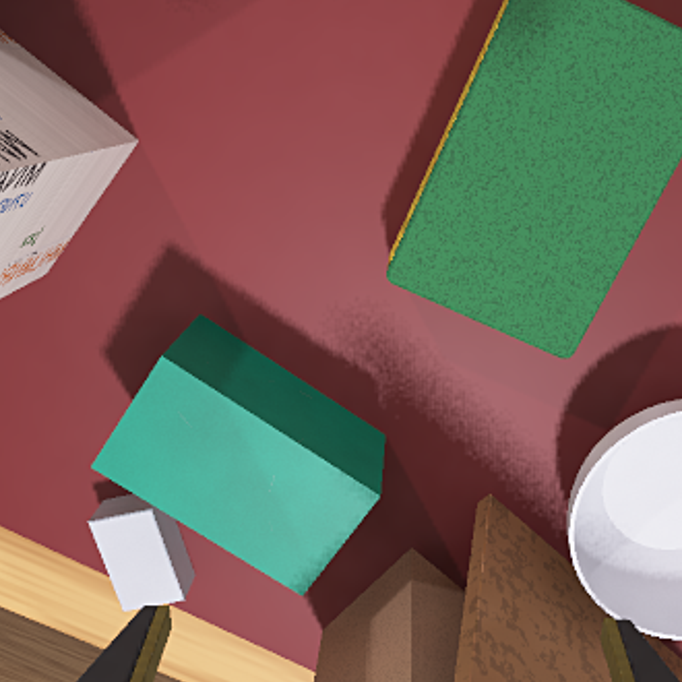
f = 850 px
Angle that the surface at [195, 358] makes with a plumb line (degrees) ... 0
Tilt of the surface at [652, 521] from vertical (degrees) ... 90
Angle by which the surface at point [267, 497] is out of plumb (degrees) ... 90
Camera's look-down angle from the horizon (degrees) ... 72
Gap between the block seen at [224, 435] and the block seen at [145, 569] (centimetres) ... 2.1
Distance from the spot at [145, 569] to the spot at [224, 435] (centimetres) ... 8.3
